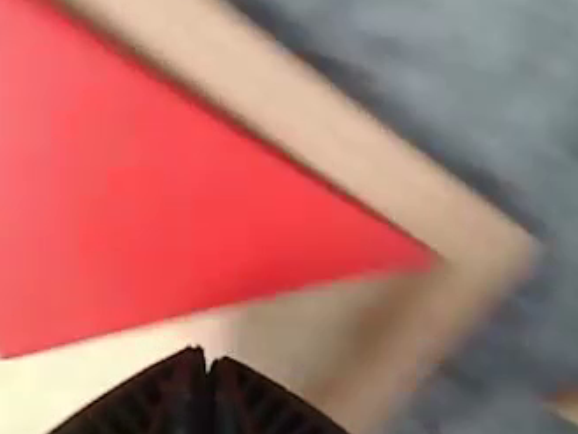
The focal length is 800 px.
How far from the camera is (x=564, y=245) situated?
0.139 metres

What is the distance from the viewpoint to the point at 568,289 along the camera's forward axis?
0.142m

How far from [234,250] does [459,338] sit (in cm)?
4.5

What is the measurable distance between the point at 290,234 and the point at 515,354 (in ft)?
0.162

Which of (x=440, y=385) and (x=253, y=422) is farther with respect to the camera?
(x=440, y=385)

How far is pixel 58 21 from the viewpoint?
11.2 cm

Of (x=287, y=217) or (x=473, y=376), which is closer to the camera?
(x=287, y=217)

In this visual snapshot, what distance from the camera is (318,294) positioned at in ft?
0.439

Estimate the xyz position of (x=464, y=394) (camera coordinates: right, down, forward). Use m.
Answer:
(0.032, 0.032, 0.147)

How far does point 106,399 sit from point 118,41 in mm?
51

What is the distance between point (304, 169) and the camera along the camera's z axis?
12.4 centimetres

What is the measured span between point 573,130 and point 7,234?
0.301 feet

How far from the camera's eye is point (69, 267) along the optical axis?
0.409ft

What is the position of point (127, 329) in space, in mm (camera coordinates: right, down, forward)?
(-26, 18, 129)

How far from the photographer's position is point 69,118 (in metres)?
0.117

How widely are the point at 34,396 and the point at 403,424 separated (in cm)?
6.7

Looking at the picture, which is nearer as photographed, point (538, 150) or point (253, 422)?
point (253, 422)

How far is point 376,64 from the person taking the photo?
12.6 centimetres

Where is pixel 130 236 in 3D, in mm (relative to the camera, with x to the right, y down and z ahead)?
(-25, 3, 124)

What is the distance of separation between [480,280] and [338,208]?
0.027 meters

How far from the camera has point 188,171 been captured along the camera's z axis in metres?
0.122
